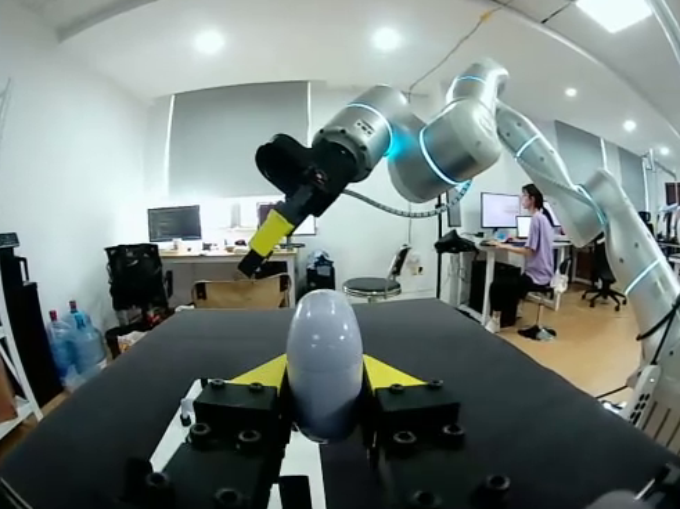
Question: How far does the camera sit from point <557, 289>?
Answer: 175.2 cm

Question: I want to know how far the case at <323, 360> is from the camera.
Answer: 8.6 cm

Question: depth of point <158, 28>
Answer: 137.1 cm

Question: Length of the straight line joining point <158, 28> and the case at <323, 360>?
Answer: 254.9 cm

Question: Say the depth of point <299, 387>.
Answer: 8.7 cm

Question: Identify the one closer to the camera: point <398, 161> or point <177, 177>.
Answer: point <398, 161>

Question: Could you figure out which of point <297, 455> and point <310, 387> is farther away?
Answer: point <297, 455>

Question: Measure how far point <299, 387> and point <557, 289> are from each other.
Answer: 236.6 cm

